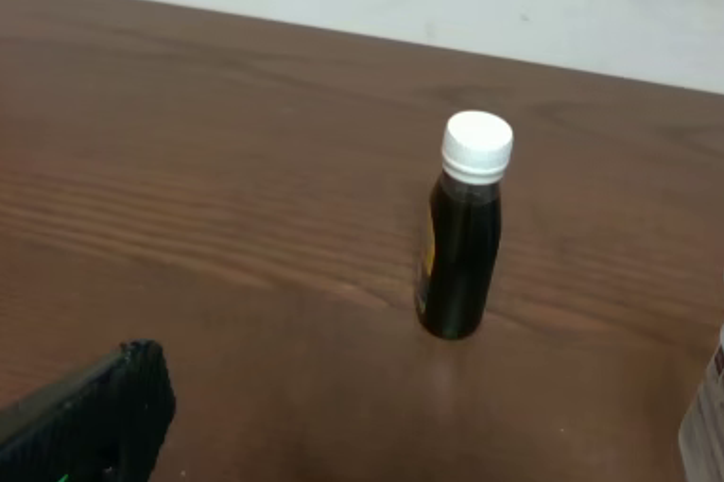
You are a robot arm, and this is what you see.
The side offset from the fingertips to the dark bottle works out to 0.3 inches to the right.
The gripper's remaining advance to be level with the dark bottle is 6.3 inches.
